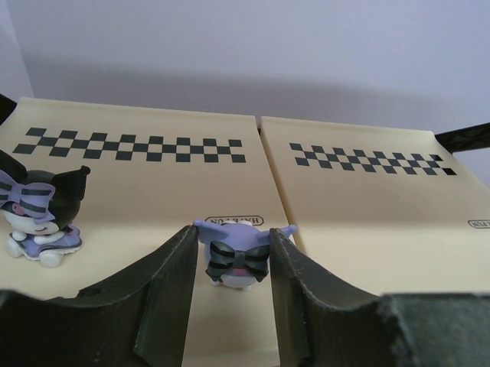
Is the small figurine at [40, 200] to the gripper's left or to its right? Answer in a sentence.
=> The small figurine at [40, 200] is positioned to the gripper's left.
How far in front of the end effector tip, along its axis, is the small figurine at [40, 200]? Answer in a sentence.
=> Looking down the gripper's axis, the fingertips are behind the small figurine at [40, 200] by 0.008 m.
